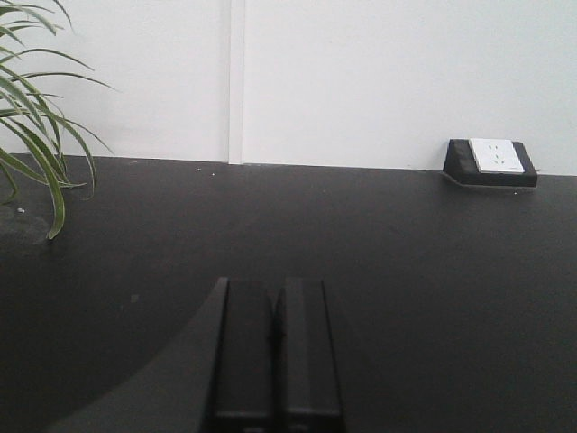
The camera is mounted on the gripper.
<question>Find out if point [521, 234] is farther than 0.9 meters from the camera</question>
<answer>No</answer>
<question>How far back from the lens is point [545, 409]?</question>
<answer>Approx. 0.328 meters</answer>
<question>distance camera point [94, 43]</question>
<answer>Approx. 0.801 meters</answer>
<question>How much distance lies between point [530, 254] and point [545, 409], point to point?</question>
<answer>Approx. 0.283 meters</answer>
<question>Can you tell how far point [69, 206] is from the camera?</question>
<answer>Approx. 0.633 meters</answer>
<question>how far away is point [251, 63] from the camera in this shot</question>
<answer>Approx. 0.829 meters</answer>
